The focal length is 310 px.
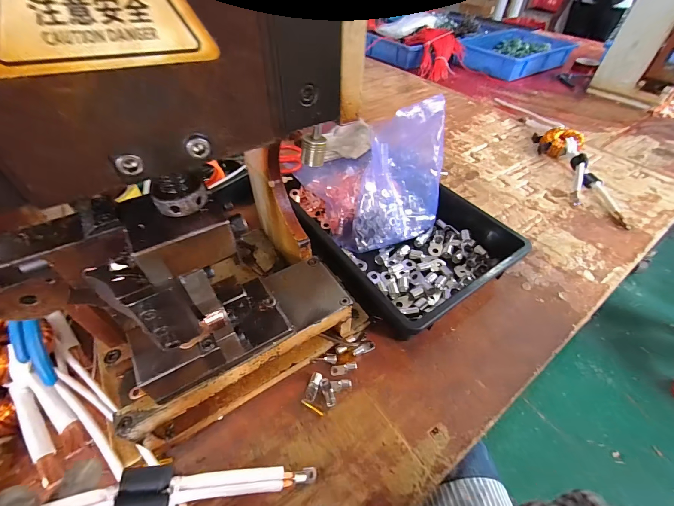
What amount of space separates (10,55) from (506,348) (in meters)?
0.485

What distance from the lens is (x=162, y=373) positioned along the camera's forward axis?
250 mm

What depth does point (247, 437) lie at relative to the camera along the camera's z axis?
32.8 centimetres

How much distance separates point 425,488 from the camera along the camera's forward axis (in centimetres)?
30.1

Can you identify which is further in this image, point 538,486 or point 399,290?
point 538,486

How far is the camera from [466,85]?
102.7cm

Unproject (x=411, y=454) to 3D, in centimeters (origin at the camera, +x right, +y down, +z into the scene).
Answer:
(7.8, 21.1, 32.2)

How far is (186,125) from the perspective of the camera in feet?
0.494

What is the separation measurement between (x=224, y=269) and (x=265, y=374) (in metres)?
0.180

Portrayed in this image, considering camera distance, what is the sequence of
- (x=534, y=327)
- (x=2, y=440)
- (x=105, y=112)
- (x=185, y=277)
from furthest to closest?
(x=534, y=327) > (x=2, y=440) > (x=185, y=277) > (x=105, y=112)

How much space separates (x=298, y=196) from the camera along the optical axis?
1.881 ft

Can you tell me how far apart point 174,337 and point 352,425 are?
0.730 ft

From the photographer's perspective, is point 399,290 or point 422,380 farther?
point 399,290

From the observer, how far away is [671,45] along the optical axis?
0.863 metres

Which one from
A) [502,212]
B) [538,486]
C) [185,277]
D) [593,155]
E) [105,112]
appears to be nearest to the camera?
[105,112]

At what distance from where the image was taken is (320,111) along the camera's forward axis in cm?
18.6

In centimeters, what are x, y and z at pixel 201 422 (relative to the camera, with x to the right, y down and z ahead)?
(-14.4, 18.0, 32.7)

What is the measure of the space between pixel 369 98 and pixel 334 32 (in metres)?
0.846

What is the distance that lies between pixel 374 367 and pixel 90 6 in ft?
1.254

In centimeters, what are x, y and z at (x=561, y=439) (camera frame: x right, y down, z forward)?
(69.8, 57.8, 95.5)

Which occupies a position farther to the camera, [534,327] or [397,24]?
[397,24]

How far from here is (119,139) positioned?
0.140m

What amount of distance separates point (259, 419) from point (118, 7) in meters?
0.357
